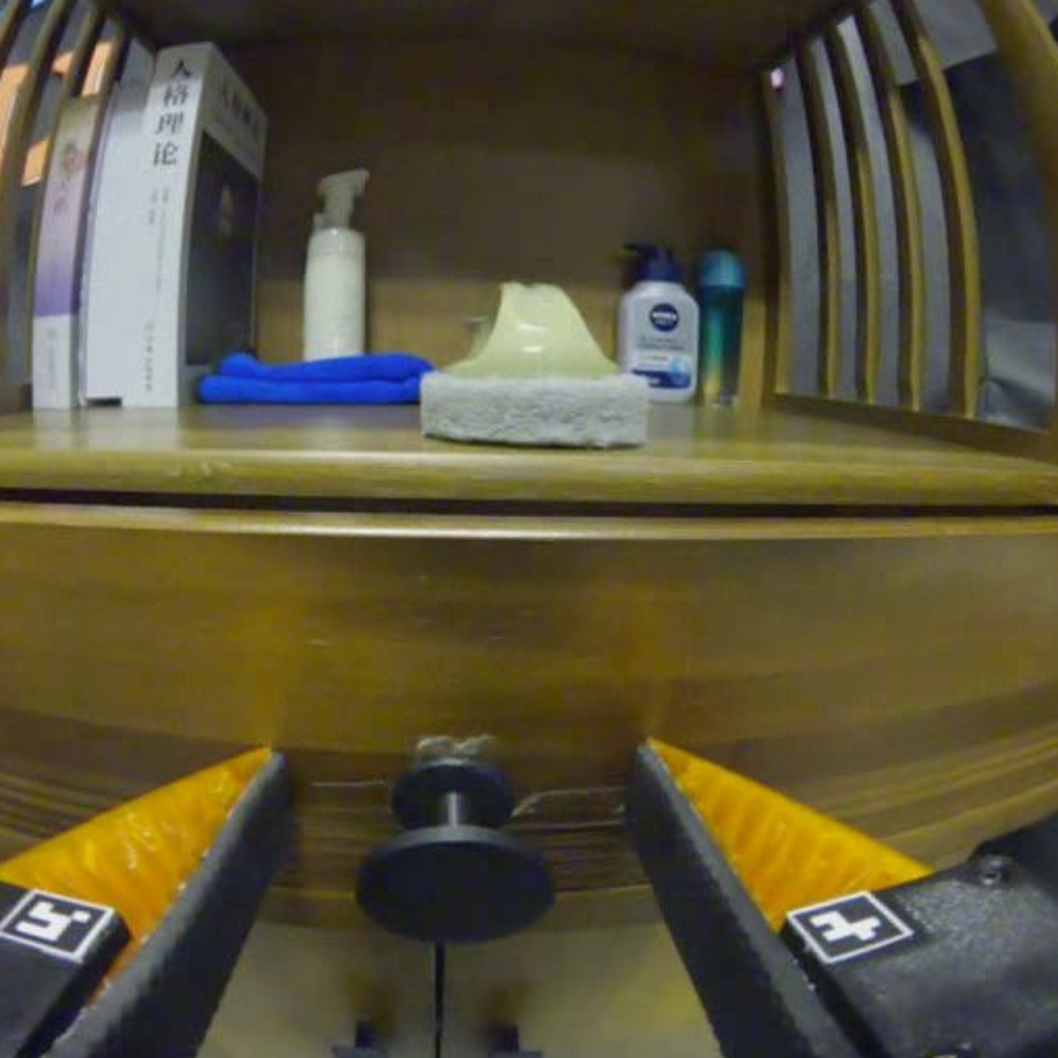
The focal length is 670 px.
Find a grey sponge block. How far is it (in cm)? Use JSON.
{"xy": [478, 409], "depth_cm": 18.8}
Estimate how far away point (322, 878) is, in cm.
15.2
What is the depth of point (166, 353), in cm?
33.6
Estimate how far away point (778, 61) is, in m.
0.39
